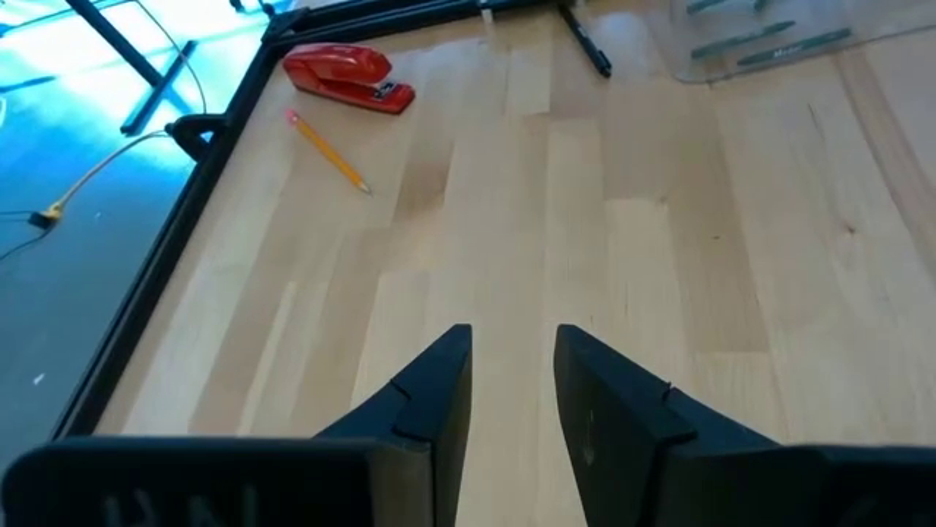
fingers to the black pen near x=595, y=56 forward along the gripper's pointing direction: 413 mm.
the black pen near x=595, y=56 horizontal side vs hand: Right.
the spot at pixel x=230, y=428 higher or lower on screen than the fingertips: Lower.
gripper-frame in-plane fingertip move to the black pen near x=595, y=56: 111 mm to the right / 93 mm up.
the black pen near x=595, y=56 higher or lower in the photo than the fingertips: Higher.
